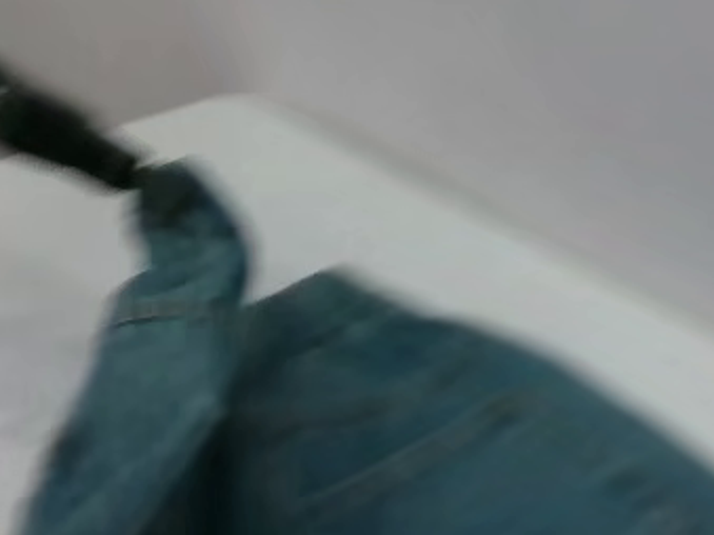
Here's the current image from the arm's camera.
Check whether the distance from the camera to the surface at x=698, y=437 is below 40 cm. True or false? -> false
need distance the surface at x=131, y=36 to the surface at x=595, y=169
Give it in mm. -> 557
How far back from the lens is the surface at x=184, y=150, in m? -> 0.873
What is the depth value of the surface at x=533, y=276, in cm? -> 66.7
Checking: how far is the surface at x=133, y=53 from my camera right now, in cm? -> 107.9
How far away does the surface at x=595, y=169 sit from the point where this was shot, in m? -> 0.630
